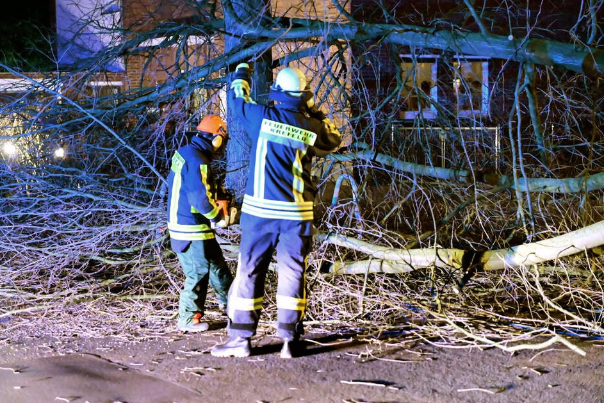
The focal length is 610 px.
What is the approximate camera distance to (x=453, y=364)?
3953 millimetres

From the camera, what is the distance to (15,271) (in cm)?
592

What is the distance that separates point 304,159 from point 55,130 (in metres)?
4.38

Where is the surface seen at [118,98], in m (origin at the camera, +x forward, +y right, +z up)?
(7.20, -2.16, 1.21)

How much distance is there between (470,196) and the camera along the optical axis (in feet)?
20.2

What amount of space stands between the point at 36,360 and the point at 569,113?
5.18m

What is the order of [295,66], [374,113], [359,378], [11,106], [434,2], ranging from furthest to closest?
[434,2]
[295,66]
[11,106]
[374,113]
[359,378]

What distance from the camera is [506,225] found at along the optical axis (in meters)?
6.08

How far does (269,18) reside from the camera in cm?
608

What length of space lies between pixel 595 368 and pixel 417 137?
4.49m

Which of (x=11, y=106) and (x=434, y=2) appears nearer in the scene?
(x=11, y=106)

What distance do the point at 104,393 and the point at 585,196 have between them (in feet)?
12.3

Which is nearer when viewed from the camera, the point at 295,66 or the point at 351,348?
the point at 351,348

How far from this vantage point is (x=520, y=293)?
18.4ft

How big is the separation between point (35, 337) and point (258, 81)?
3.82 meters

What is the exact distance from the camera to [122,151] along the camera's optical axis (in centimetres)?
756

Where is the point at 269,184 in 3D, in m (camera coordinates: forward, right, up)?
(4.25, -0.23, 0.12)

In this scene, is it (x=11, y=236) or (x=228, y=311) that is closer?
(x=228, y=311)

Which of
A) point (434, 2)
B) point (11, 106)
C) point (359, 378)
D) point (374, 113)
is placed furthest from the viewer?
point (434, 2)

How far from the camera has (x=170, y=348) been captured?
4554 mm

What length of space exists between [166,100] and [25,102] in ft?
5.30

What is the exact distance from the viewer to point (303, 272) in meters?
4.33

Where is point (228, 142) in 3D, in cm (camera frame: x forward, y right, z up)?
(748, -90, 72)
